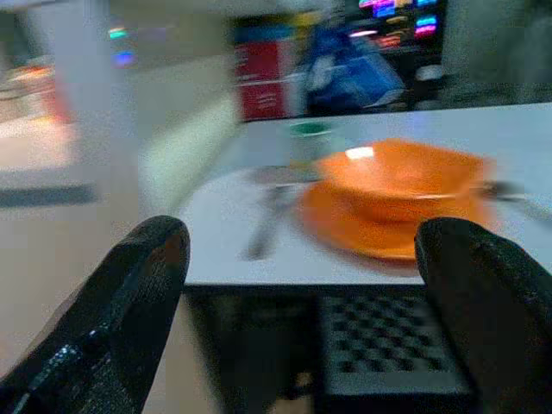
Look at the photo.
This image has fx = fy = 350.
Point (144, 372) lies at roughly 2.8 in from the camera.
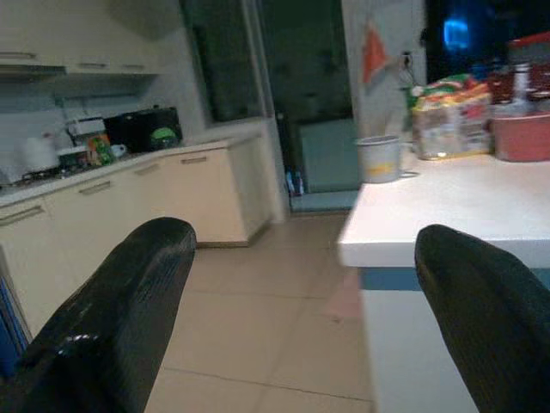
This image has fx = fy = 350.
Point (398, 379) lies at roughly 18.3 in from the camera.
